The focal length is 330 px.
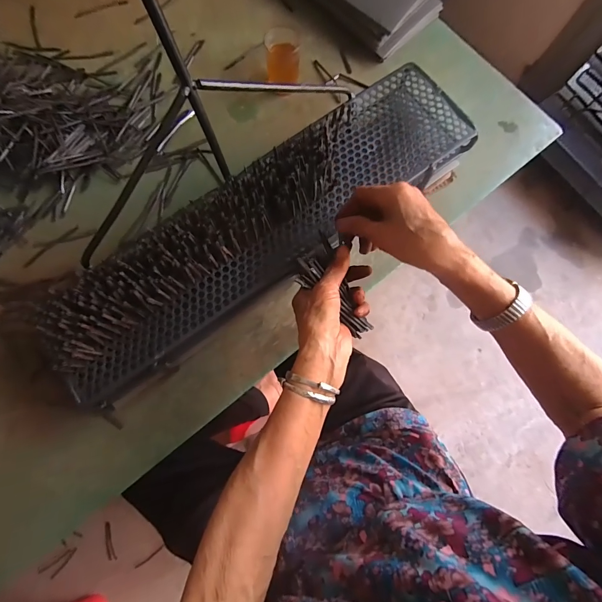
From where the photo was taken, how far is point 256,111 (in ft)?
1.81

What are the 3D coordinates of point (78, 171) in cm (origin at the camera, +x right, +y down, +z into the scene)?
(-35.0, -20.4, 52.1)

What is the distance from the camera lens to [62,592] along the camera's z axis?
902 millimetres

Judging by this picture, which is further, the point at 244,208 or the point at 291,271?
the point at 291,271

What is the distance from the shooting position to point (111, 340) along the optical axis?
40.2cm

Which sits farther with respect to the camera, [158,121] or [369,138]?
[158,121]

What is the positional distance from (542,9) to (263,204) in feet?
4.47

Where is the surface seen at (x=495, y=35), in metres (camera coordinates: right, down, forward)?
(0.716, -0.978, 1.220)

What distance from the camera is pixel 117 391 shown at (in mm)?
398

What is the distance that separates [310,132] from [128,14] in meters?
0.46

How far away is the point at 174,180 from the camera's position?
52.5 cm

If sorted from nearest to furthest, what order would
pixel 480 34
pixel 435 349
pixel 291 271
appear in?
1. pixel 291 271
2. pixel 435 349
3. pixel 480 34

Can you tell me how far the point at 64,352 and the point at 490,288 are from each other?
1.463ft

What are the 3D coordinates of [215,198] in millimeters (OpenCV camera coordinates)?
(-104, -124, 401)

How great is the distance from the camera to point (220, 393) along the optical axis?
0.47 m

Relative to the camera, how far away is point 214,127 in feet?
1.83

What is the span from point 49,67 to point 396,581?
0.83m

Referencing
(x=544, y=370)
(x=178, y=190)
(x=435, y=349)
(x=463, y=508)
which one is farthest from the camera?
(x=435, y=349)

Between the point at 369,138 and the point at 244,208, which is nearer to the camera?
the point at 244,208

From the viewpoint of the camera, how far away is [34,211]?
51.4 centimetres

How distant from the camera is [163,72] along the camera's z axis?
0.57 m

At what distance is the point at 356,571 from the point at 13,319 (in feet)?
1.80

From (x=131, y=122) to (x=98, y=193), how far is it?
0.410 ft
